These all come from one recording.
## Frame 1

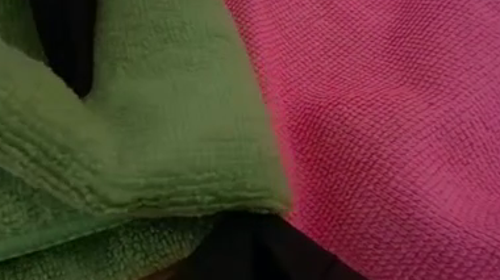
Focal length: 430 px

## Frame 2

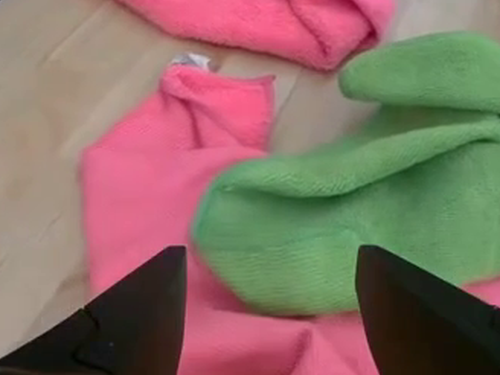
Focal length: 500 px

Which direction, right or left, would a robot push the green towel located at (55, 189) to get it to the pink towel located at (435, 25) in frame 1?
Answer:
right
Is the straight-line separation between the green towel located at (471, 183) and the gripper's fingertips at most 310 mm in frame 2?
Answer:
Yes.
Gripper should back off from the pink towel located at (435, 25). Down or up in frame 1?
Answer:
down
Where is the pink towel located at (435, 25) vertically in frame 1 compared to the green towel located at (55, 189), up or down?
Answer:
up
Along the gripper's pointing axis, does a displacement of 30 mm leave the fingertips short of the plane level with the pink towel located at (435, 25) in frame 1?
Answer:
Yes.
